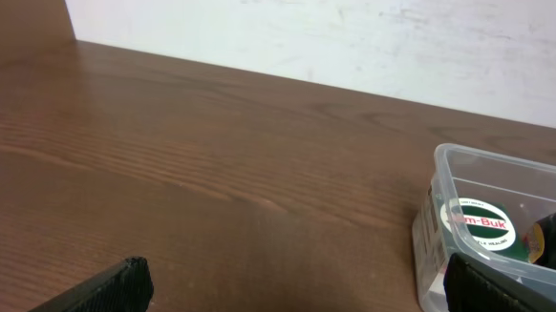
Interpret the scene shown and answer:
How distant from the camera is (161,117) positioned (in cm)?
45.8

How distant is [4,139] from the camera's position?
1.269 feet

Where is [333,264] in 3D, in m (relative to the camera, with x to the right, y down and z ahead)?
(0.052, 0.101, 0.283)

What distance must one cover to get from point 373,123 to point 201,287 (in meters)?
0.365

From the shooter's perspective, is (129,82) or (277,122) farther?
(129,82)

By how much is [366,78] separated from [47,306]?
57.9cm

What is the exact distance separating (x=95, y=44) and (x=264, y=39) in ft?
1.195

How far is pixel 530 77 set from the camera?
0.509m

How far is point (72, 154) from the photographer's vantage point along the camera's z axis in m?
0.376

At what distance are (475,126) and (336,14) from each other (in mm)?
309

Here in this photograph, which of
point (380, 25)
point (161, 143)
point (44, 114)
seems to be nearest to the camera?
point (161, 143)

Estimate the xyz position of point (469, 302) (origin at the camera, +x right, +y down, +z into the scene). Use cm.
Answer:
(5.1, 3.9, 8.0)

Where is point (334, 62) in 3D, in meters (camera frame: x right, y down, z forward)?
(0.105, -0.173, 0.571)

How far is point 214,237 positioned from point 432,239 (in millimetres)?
195

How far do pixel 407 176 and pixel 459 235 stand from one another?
0.678ft

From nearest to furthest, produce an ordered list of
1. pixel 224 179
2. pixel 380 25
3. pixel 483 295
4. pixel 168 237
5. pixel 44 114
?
pixel 483 295 < pixel 168 237 < pixel 224 179 < pixel 44 114 < pixel 380 25

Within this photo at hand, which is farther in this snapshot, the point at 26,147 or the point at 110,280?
the point at 26,147

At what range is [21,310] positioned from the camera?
0.758 ft

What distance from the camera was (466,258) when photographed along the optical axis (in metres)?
0.084

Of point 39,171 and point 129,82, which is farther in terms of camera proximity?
point 129,82

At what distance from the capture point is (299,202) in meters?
0.344

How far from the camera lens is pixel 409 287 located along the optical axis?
0.884ft

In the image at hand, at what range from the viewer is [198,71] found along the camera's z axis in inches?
23.60
